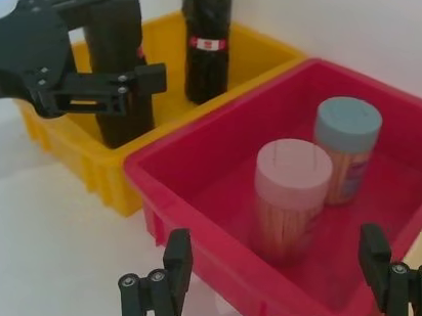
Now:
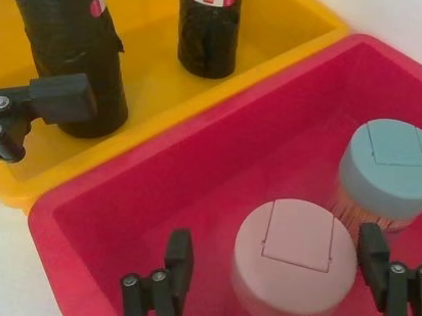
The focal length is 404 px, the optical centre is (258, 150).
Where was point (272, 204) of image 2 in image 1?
[277, 140]
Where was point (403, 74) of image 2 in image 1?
[346, 78]
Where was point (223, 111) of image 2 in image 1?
[233, 106]
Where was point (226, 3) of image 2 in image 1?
[220, 47]
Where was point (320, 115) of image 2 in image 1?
[295, 119]
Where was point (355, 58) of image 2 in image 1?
[313, 75]
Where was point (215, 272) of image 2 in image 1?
[239, 221]
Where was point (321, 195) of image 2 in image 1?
hidden
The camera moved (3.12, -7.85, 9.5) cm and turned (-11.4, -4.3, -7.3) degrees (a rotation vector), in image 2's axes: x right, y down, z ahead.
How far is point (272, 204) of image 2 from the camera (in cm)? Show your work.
In image 1: (277, 140)
Lens distortion: small
Corrected for the turn = (277, 140) rotated by (11.4, 4.3, 7.3) degrees = (315, 63)
Shift in y = 63 − 204 = -141 px
Pixels from centre = 63 − 150 = -87 px
Depth = (focal length × move down − pixels from centre × move ahead) / shift = (404 × (-7.85) − (-87) × 9.5) / (-141) = (-3171.4 − (-826.5)) / (-141) = -2344.9 / (-141) = 16.6 cm
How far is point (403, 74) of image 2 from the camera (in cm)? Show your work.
In image 1: (346, 78)
Lens distortion: small
Corrected for the turn = (346, 78) rotated by (11.4, 4.3, 7.3) degrees = (399, 4)
Shift in y = 4 − 74 = -70 px
Pixels from centre = 4 − 150 = -146 px
Depth = (focal length × move down − pixels from centre × move ahead) / shift = (404 × (-7.85) − (-146) × 9.5) / (-70) = (-3171.4 − (-1387)) / (-70) = -1784.4 / (-70) = 25.5 cm
